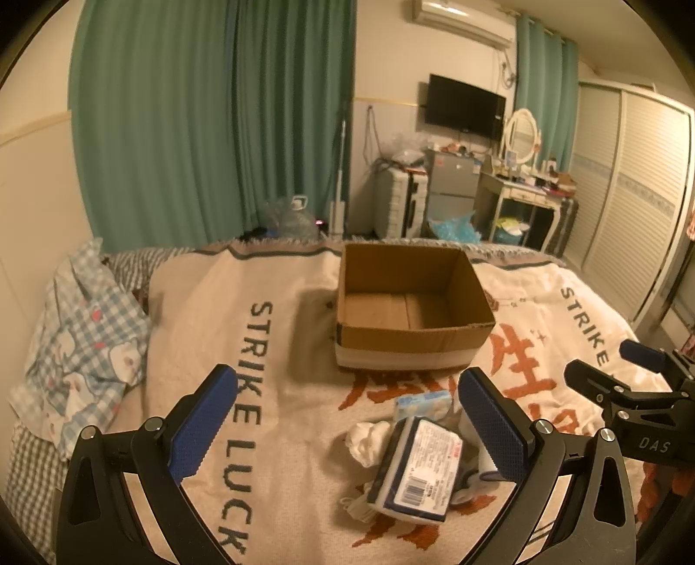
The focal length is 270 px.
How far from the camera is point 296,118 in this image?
173.5 cm

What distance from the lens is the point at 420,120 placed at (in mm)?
1731

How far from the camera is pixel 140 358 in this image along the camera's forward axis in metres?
0.342

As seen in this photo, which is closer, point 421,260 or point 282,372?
point 282,372

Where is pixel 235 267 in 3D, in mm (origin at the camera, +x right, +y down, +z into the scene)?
(-237, -56, 548)

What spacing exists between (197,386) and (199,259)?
0.313 m

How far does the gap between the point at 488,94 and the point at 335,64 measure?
4.094ft

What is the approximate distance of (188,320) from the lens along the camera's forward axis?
403mm

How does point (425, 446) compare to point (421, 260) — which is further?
point (421, 260)

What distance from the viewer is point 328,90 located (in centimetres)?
160.9

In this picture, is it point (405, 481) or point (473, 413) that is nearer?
point (473, 413)

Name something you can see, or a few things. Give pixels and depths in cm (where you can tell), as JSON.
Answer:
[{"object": "white label", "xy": [417, 470], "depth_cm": 22.4}, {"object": "checked blue pillow", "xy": [83, 335]}, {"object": "empty cardboard box", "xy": [413, 304], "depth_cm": 49.7}, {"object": "light blue wipes pack", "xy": [424, 402], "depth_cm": 30.3}]

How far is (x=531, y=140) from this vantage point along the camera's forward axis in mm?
1681

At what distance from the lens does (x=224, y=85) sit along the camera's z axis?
1328mm

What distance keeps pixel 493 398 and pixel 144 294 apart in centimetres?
64.1

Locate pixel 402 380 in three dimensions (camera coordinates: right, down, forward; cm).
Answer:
(8.7, 13.3, 38.6)

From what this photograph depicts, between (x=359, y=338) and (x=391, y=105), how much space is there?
2.035 metres

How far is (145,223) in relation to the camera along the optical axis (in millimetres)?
865
